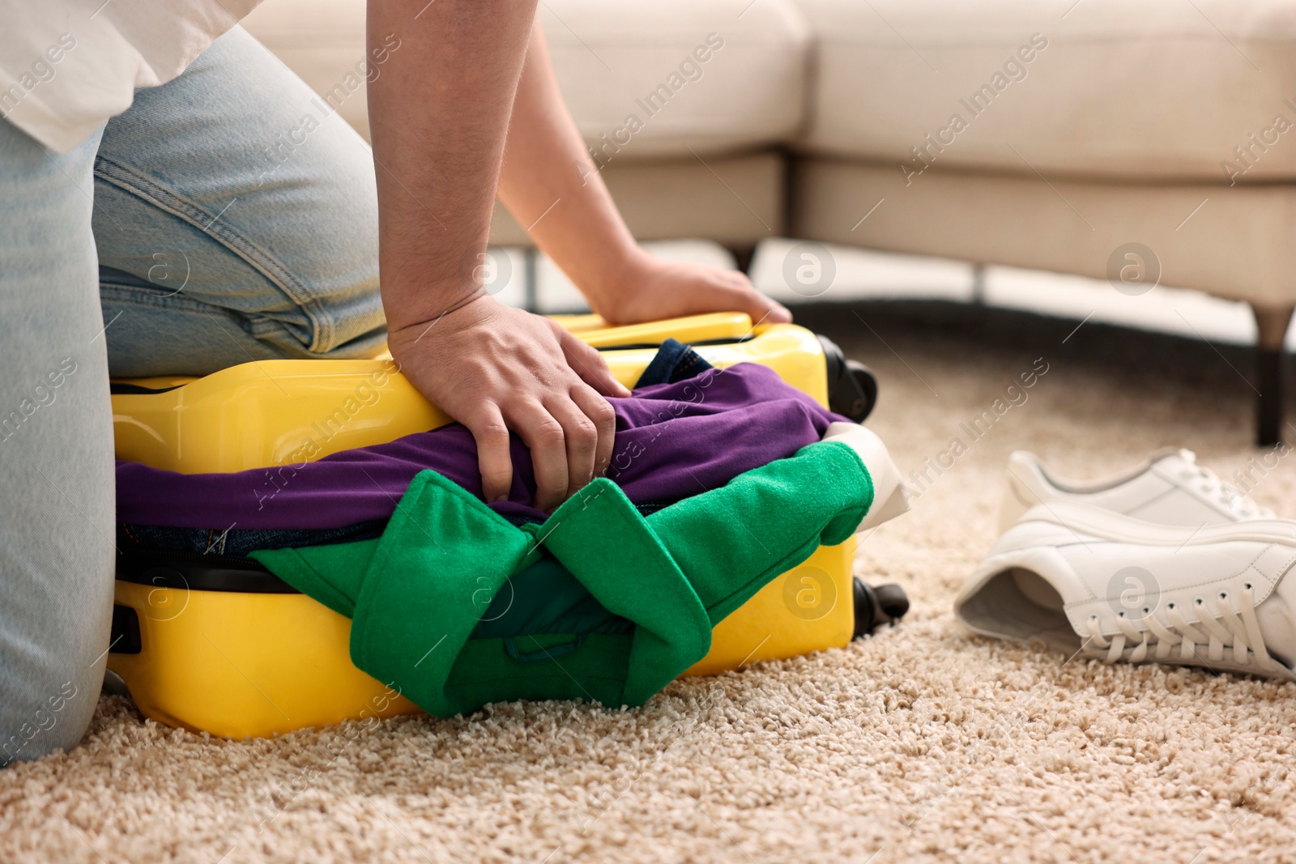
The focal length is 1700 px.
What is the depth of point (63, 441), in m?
1.024
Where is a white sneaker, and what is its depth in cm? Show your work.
Pixel: (1134, 491)
Edges: (1010, 486), (1272, 512)
Size in the image = √((1272 - 1010)² + (512 - 486)²) = 263 px
Actual size ≈ 21.3 cm
Distance from the camera = focal length × actual size / size in the image = 1700 × 21.3 / 263 = 137.7 cm
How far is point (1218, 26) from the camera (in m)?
1.740
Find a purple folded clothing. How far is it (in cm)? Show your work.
Pixel: (376, 477)
Edges: (117, 513), (837, 414)
Size in the image = √((837 - 117)² + (513 - 414)²) = 727 px
Actual size ≈ 49.1 cm
Distance from the camera = focal length × actual size / size in the image = 1700 × 49.1 / 727 = 114.8 cm
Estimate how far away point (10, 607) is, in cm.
102.5
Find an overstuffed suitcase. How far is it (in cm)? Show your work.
Pixel: (341, 404)
Edges: (121, 572), (872, 404)
Size in the image = √((872 - 121)² + (572 - 404)²) = 770 px
Actual size ≈ 50.6 cm
Distance from the camera = focal length × actual size / size in the image = 1700 × 50.6 / 770 = 111.7 cm
